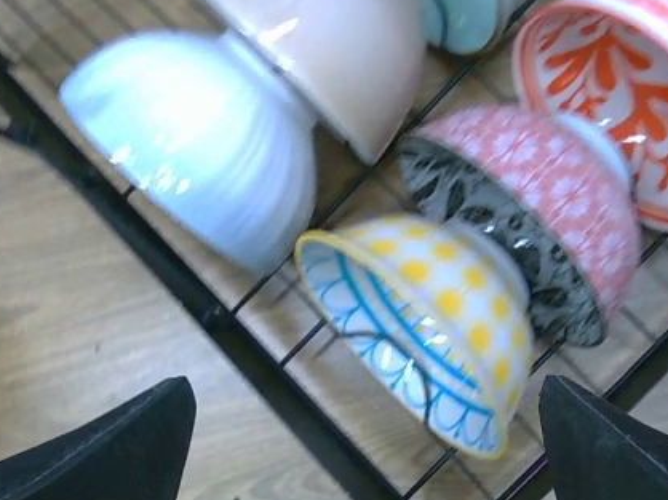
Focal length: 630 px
### distance from camera to the yellow-flowered bowl located at (422, 294)? Reply in plain English.
Its depth is about 210 mm.

### distance from camera to the dish rack located at (21, 7)? Reply in plain English.
Its depth is about 381 mm.

### distance from camera to the pink floral bowl located at (539, 179)? Reply in plain English.
Its depth is about 208 mm.

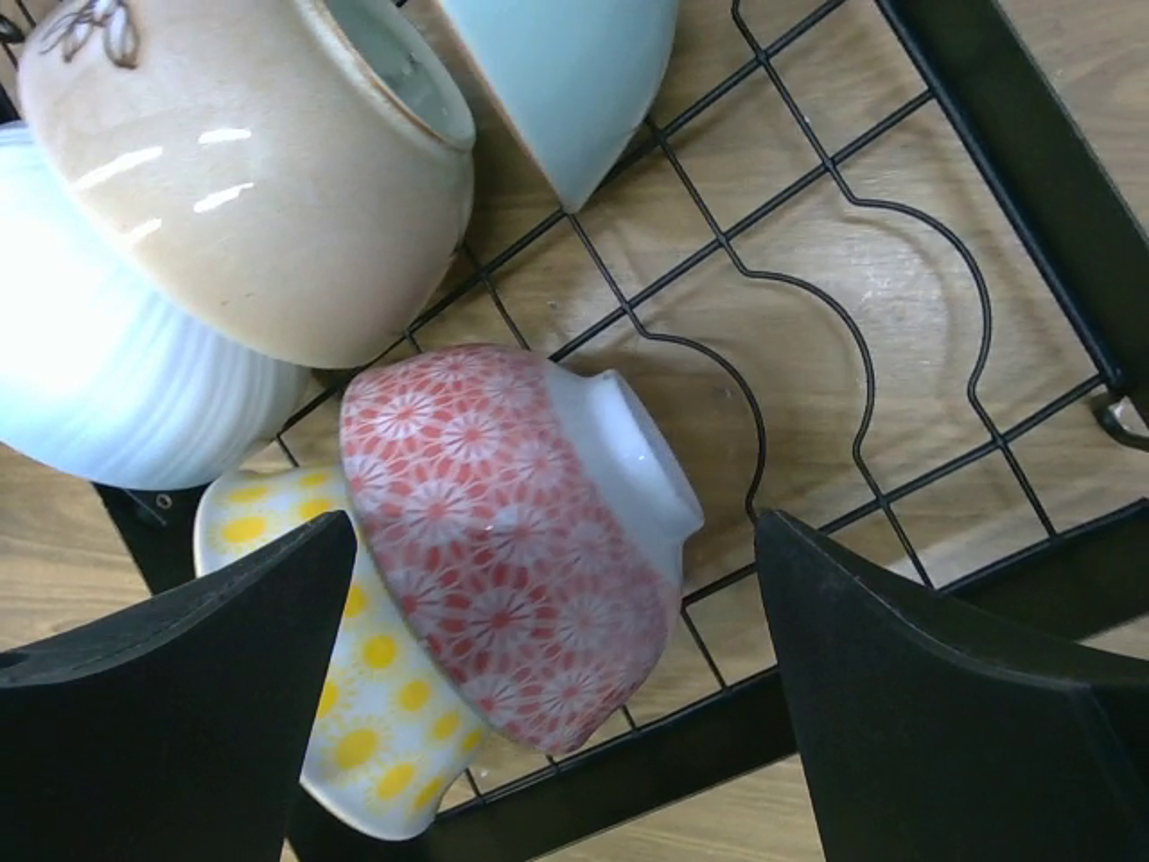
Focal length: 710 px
### distance from camera to the red flowered bowl located at (528, 510)? Reply in plain English.
Its depth is about 147 mm.

### distance from camera to the tan bowl located at (270, 151)? Reply in plain English.
Its depth is about 153 mm.

